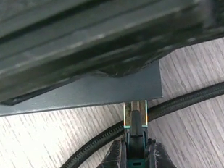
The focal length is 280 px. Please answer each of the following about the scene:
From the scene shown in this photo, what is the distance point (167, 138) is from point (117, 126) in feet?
0.095

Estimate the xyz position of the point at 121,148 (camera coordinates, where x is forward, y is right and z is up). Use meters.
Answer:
(0.126, 0.004, -0.029)

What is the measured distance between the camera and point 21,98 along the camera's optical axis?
0.070 meters

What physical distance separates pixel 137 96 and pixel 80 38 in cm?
9.4

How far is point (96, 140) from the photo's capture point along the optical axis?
0.150 meters

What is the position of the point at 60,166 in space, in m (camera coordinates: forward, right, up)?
(0.151, -0.027, -0.044)

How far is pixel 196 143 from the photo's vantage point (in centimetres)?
15.4

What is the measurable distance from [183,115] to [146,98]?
0.035 m

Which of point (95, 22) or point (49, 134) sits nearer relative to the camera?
point (95, 22)

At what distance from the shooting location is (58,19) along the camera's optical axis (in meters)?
0.044

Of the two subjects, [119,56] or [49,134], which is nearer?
[119,56]

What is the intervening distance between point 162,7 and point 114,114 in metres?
0.120

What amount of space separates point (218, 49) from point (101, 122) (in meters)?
0.078

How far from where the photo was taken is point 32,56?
45 mm

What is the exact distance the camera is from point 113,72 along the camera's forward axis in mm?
116

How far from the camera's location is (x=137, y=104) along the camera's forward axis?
137 mm

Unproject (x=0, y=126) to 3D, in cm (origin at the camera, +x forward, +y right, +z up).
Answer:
(15.4, -5.8, -2.2)

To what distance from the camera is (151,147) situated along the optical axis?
0.127 metres

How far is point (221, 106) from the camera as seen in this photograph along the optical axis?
0.156 m
